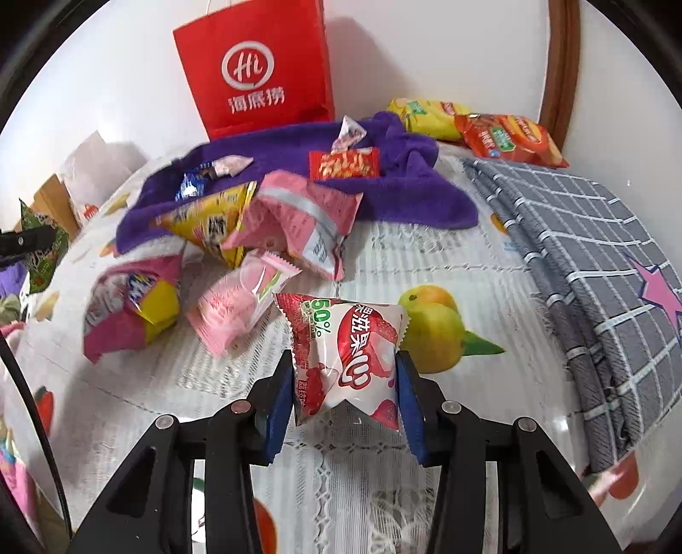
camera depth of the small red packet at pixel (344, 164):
235mm
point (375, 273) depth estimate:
183mm
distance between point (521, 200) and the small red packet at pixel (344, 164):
169mm
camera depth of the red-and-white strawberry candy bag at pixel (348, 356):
105mm
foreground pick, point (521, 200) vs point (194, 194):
point (521, 200)
